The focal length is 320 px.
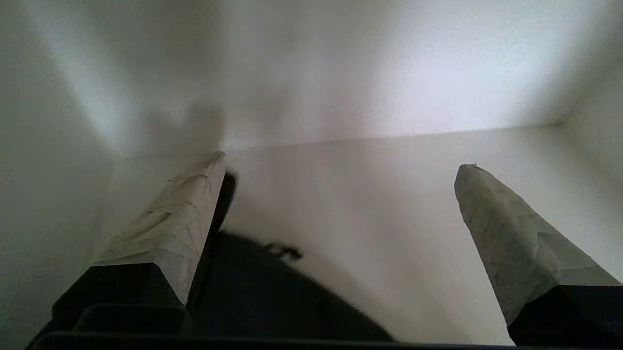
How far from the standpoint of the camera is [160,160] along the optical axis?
0.38 metres
